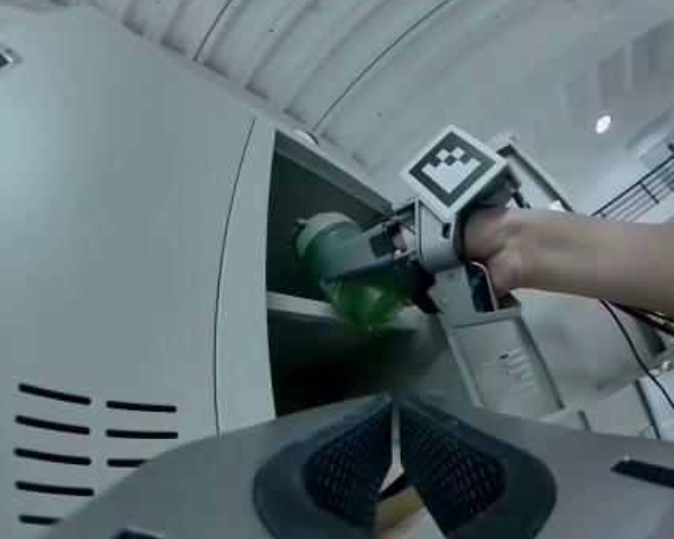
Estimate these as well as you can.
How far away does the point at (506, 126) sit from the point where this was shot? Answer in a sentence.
The depth at the point at (506, 126) is 1251 millimeters.
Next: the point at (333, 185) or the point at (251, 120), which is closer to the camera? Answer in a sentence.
For the point at (333, 185) versus the point at (251, 120), closer to the camera is the point at (251, 120).
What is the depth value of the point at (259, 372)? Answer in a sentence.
The camera sees the point at (259, 372) at a depth of 129 millimeters.
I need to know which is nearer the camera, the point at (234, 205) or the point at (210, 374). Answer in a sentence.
Between the point at (210, 374) and the point at (234, 205), the nearer to the camera turns out to be the point at (210, 374).
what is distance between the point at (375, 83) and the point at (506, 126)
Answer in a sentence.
The direct distance between the point at (375, 83) and the point at (506, 126) works out to 938 millimeters.
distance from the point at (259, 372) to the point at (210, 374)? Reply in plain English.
Straight-line distance, the point at (259, 372) to the point at (210, 374): 27 millimeters.
